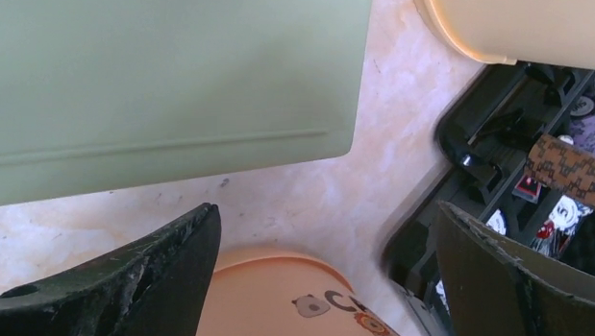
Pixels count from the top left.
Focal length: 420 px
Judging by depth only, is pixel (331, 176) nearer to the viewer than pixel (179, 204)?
no
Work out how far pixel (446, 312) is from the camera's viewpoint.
about 345 millimetres
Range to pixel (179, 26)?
about 119 millimetres
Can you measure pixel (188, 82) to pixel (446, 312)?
about 308 millimetres
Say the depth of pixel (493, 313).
about 89 millimetres
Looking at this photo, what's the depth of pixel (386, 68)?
about 285 millimetres
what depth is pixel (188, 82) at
about 126 millimetres
